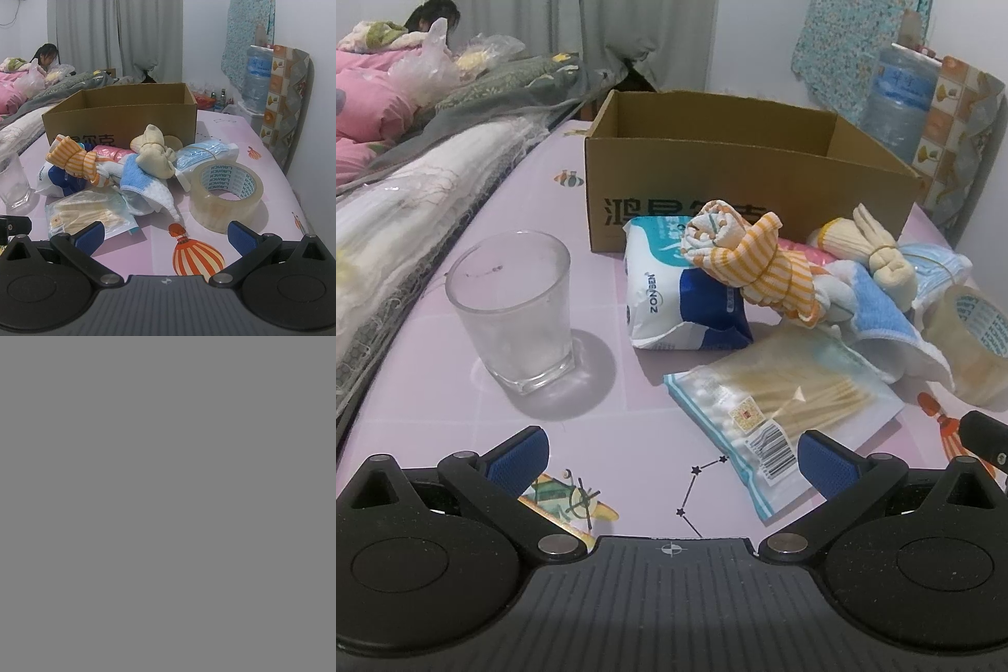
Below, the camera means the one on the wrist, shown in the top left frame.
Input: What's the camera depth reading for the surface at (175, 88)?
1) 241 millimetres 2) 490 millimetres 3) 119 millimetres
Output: 2
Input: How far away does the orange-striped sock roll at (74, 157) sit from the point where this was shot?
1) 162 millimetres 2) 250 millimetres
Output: 2
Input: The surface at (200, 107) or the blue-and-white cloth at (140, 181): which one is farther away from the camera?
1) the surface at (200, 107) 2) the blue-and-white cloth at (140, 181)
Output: 1
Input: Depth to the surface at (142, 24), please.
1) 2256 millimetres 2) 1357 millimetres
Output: 1
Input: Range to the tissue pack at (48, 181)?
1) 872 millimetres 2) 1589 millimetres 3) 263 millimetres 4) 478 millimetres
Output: 3
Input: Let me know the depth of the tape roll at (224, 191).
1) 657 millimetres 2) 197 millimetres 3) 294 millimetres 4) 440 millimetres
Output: 3
